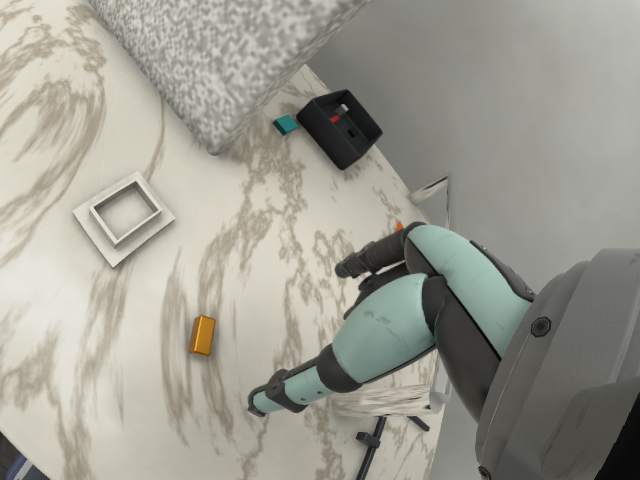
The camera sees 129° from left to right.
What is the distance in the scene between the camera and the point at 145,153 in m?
0.22

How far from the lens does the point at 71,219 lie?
0.515 feet

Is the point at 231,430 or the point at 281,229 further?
the point at 281,229

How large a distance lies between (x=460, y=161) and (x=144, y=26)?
783 mm

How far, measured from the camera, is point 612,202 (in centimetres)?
53.5

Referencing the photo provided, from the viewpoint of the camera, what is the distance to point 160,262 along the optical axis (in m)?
0.20

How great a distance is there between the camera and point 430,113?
68.0cm

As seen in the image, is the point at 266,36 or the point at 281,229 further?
the point at 281,229

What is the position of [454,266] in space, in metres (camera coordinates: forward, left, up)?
(0.074, -0.038, -0.007)

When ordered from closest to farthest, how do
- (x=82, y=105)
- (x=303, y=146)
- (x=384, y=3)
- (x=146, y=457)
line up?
(x=146, y=457), (x=82, y=105), (x=303, y=146), (x=384, y=3)

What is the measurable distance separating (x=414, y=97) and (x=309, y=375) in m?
0.77

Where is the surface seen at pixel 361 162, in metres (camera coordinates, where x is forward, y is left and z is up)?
(0.515, -0.078, 0.145)

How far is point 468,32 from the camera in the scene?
51.1 cm

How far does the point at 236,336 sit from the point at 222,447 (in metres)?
0.10

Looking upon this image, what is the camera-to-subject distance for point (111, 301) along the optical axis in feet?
0.53

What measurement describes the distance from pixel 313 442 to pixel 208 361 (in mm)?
129

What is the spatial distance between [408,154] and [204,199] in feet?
2.20

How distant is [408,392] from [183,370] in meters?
0.18

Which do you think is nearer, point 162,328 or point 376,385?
point 162,328

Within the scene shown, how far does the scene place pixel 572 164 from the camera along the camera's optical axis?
55.9cm

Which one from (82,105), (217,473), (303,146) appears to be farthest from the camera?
(303,146)

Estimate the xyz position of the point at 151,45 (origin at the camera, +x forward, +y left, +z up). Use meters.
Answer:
(0.222, 0.186, 0.214)

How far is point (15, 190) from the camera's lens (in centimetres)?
12.4
